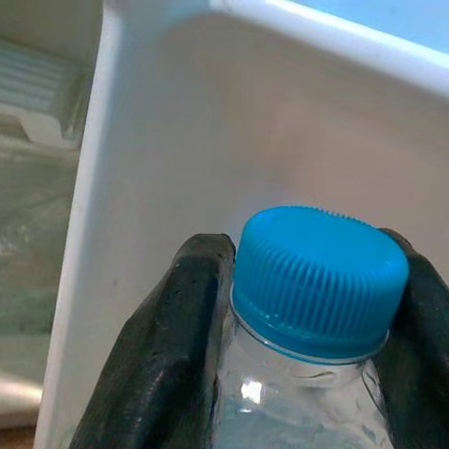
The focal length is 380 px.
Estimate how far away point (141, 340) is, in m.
0.06
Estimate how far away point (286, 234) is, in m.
0.07
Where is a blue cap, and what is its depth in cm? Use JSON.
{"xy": [320, 278], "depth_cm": 6.0}
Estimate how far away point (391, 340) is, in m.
0.07
